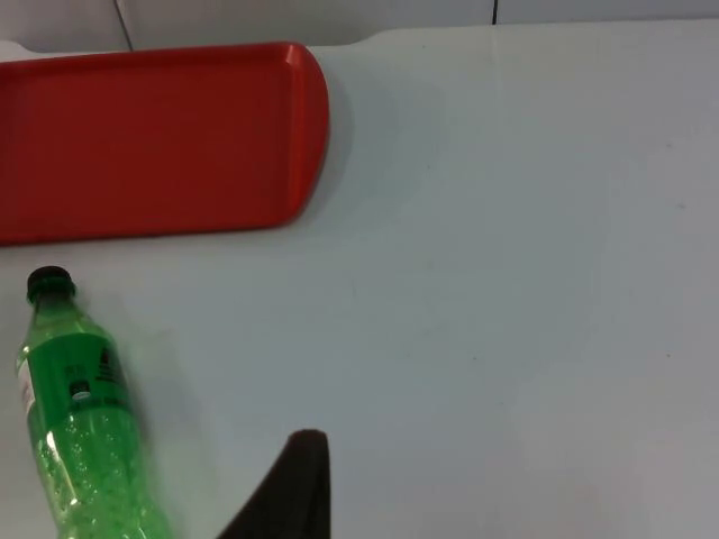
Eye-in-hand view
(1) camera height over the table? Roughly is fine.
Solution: 390 millimetres
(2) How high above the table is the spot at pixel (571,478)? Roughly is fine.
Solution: 0 millimetres
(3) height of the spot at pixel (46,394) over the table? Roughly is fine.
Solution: 58 millimetres
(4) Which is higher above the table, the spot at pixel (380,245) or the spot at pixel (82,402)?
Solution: The spot at pixel (82,402)
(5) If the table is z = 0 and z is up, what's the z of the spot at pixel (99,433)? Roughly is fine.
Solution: 53 millimetres
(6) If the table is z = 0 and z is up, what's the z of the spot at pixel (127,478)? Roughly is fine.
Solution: 37 millimetres
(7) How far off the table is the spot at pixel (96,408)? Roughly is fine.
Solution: 56 millimetres
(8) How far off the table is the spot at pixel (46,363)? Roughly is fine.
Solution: 58 millimetres
